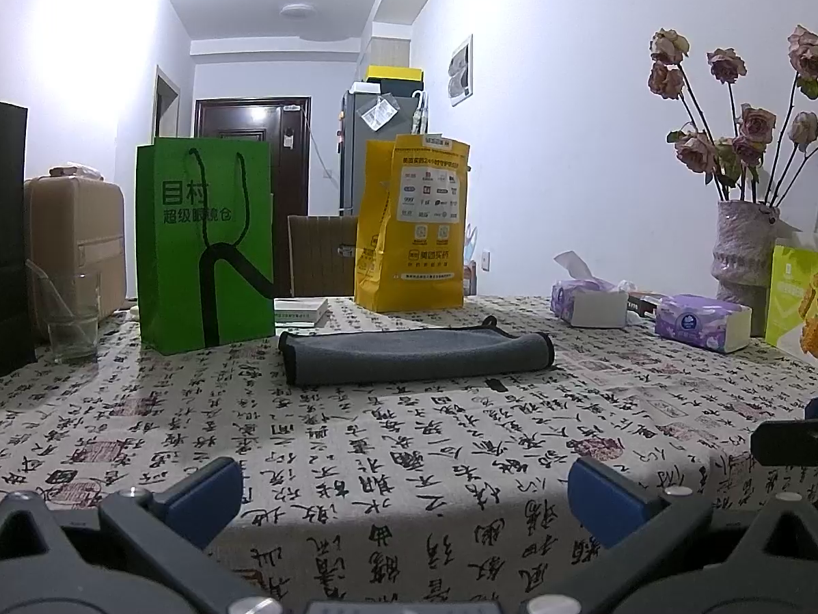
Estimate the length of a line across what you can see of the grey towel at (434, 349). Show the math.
Real size ≈ 29.0 cm
Endpoints: (284, 362), (550, 340)
Size in the image = √((550 - 284)² + (362 - 340)²) = 267 px
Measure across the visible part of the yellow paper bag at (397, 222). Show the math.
Real size ≈ 19.0 cm
Endpoints: (358, 221), (463, 225)
Size in the image = √((463 - 358)² + (225 - 221)²) = 105 px
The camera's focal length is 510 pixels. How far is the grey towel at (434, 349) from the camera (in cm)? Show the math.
Depth = focal length · real size / size in the image = 510 · 29.0 / 267 = 55.4 cm
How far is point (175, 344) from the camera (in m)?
0.59
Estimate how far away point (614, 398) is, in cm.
47.1
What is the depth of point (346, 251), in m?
1.59
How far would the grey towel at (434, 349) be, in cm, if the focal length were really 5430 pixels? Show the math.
Depth = focal length · real size / size in the image = 5430 · 29.0 / 267 = 589.8 cm
